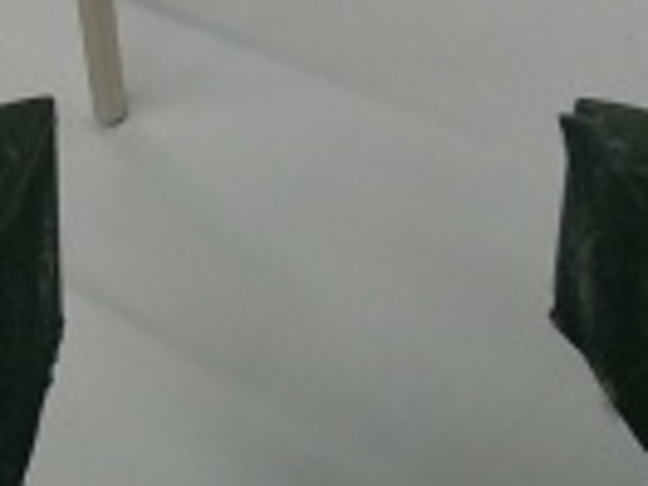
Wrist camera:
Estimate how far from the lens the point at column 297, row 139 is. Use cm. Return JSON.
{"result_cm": 17.9}
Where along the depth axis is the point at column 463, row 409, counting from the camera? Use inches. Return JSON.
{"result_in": 6.0}
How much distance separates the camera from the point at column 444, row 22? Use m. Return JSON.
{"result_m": 0.188}
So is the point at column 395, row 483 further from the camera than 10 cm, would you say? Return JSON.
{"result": true}
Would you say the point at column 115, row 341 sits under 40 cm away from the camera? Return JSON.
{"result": true}
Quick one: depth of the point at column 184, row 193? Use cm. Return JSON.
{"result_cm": 17.6}
